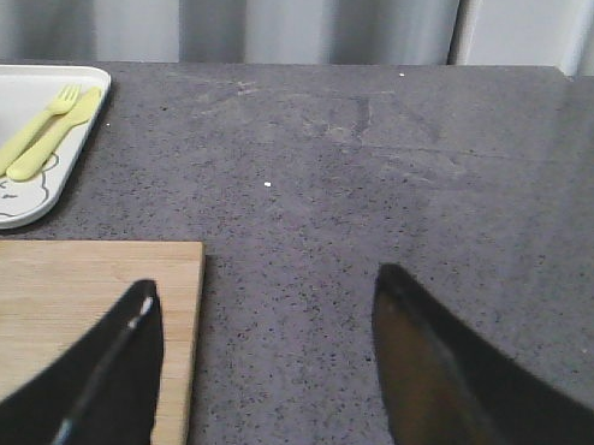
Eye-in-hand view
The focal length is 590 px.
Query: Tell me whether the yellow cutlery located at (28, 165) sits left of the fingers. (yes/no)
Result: yes
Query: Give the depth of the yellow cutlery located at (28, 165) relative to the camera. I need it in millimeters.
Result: around 487 millimetres
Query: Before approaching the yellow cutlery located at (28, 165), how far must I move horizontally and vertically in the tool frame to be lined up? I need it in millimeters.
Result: 196 millimetres to the left, then 108 millimetres down
